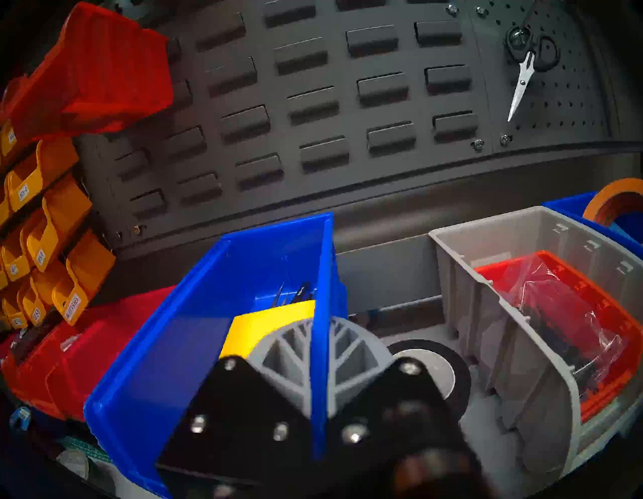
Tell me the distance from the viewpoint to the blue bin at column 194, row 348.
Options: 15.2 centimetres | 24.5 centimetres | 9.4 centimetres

15.2 centimetres

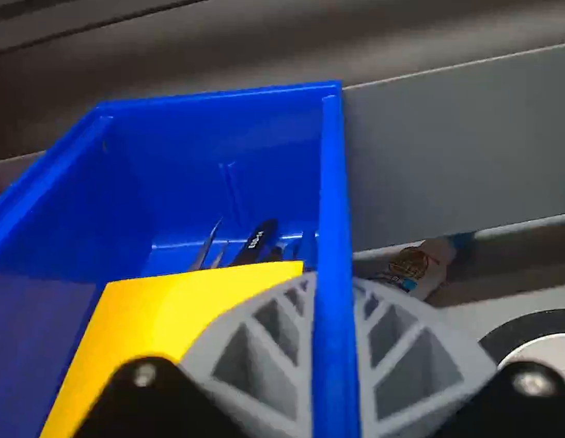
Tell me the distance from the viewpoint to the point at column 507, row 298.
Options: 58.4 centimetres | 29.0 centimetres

29.0 centimetres

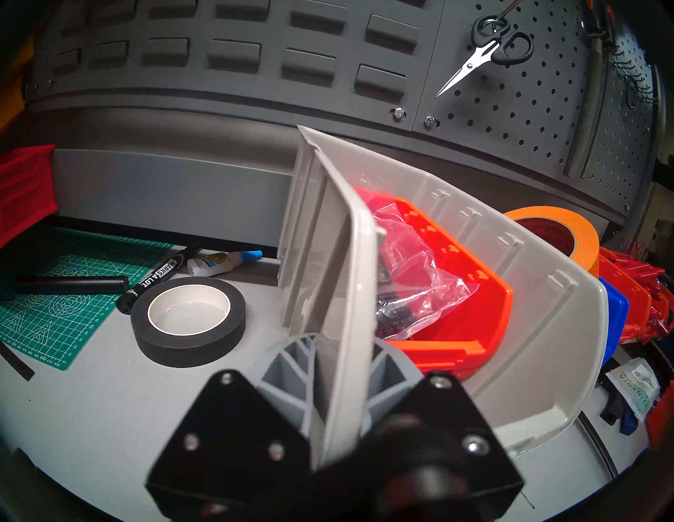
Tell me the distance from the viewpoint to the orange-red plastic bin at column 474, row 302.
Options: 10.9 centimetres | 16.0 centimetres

16.0 centimetres

